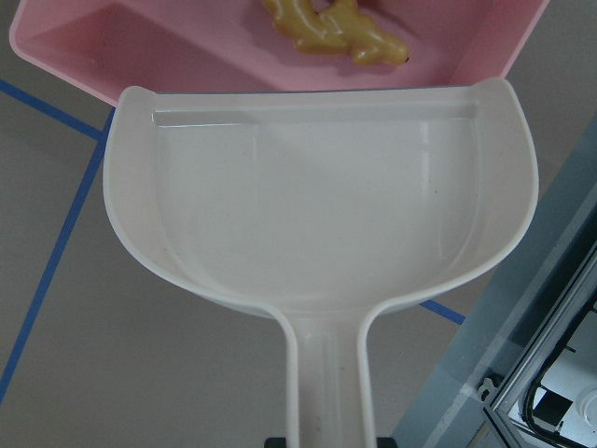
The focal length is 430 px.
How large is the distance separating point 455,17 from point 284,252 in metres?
0.30

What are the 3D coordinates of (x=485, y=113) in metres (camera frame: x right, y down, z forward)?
(0.099, -0.060, 0.231)

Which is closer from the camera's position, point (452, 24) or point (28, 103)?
point (452, 24)

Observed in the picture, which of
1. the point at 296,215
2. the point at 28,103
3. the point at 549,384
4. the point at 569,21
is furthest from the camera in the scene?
the point at 549,384

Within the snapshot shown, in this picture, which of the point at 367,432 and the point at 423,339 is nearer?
the point at 367,432

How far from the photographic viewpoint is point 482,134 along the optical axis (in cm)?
23.1

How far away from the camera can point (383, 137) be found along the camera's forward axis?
0.23m

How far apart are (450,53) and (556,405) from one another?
0.83 meters

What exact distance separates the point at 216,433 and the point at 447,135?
40.3 cm

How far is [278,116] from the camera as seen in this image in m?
0.23

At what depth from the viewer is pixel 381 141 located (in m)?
0.23

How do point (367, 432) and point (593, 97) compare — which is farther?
point (593, 97)

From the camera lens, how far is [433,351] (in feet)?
1.47

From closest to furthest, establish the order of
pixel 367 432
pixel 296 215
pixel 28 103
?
1. pixel 367 432
2. pixel 296 215
3. pixel 28 103

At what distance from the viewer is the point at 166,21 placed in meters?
0.39

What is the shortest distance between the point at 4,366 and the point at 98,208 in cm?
21.1

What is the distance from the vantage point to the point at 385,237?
0.713 ft

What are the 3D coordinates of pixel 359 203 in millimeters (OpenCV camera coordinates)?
(31, -12, 221)

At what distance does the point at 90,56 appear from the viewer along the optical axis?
15.23 inches

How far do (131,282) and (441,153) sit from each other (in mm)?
341

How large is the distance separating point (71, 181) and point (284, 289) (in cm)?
32.0

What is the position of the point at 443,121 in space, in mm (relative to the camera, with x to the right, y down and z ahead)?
(78, -57, 236)

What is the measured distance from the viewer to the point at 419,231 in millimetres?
218
